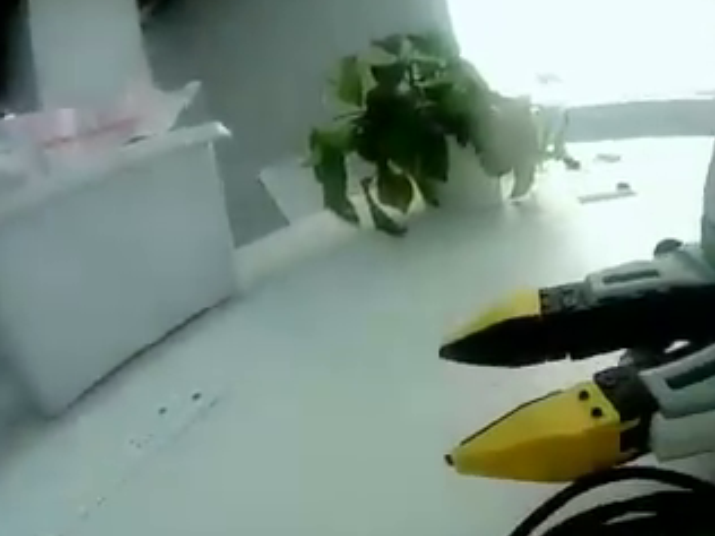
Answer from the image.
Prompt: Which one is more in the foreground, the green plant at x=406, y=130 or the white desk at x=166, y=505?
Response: the white desk

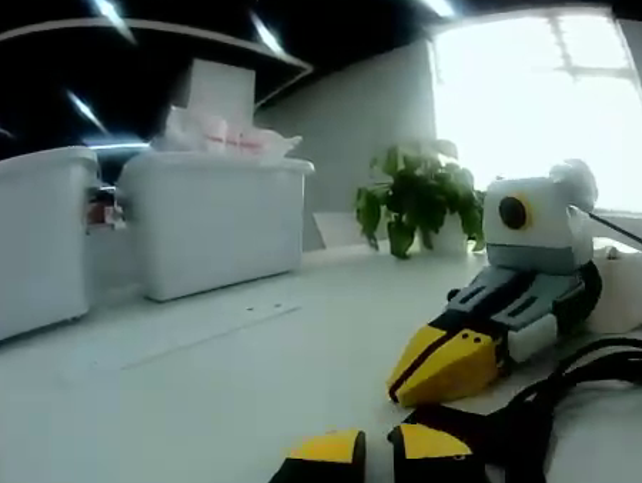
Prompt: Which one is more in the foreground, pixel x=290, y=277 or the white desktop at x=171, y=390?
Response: the white desktop at x=171, y=390

